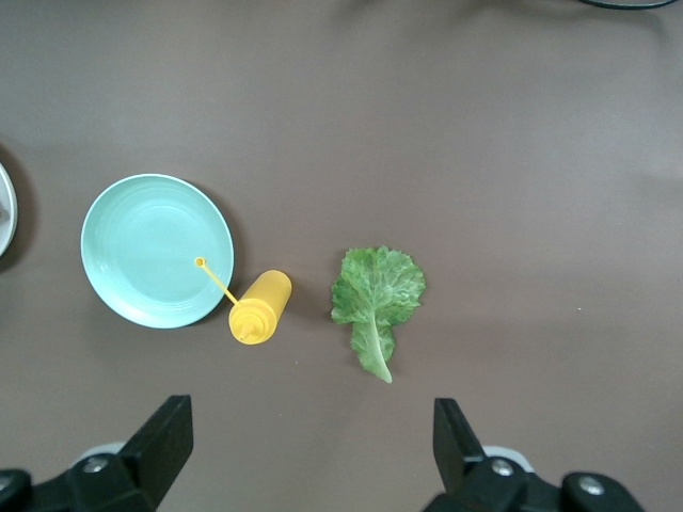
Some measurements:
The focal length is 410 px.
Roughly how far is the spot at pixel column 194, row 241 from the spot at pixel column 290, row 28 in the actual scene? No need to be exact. 29 centimeters
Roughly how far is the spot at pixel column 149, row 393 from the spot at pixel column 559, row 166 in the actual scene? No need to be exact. 63 centimeters
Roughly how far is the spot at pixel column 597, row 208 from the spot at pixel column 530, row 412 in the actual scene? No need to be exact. 28 centimeters
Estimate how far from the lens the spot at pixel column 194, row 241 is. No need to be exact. 53 centimeters
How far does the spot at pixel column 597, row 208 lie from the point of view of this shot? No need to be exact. 51 centimeters
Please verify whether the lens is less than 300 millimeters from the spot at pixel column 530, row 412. no
